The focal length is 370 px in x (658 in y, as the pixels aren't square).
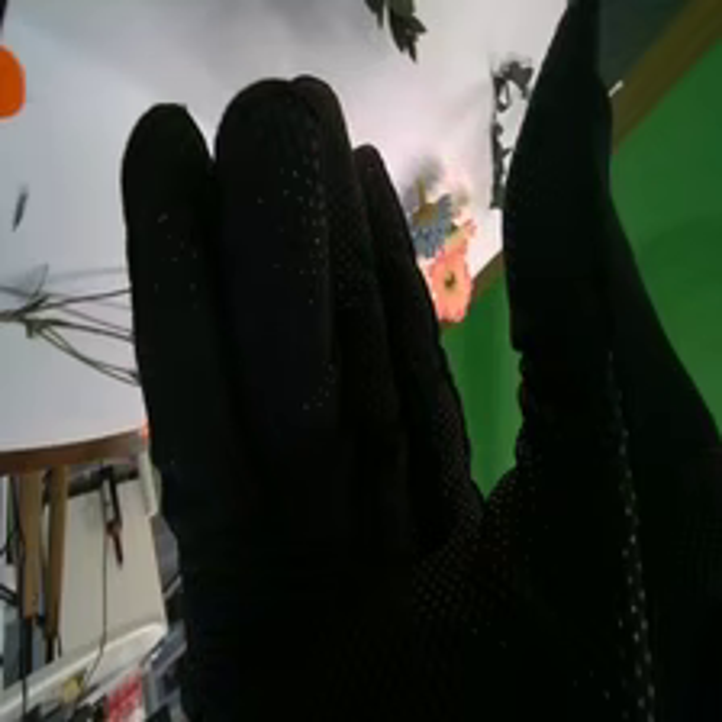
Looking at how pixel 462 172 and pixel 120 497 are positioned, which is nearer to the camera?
pixel 462 172

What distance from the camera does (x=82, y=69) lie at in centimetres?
11.0

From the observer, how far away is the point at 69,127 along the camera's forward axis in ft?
0.39

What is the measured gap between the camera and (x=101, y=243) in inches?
5.87

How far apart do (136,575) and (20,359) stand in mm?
2161

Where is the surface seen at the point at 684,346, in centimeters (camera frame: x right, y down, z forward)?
(38.8, -0.8, 43.8)

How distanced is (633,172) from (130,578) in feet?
7.49

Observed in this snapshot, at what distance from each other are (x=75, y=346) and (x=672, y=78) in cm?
53.6

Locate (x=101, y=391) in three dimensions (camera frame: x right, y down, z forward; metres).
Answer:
(-0.151, 0.011, 0.207)

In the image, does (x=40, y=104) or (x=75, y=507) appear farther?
(x=75, y=507)

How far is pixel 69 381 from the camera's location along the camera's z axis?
7.48 inches

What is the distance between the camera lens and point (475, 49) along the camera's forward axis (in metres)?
0.20

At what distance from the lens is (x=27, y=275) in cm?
14.2

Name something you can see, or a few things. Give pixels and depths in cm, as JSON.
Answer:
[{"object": "blue flower", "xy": [433, 227], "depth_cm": 24.4}, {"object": "coral flower", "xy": [449, 285], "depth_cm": 34.5}]

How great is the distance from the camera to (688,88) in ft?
1.31

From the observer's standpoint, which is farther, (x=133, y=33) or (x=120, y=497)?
(x=120, y=497)

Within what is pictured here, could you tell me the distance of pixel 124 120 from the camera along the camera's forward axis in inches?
4.92

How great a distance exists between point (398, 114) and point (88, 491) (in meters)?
2.27
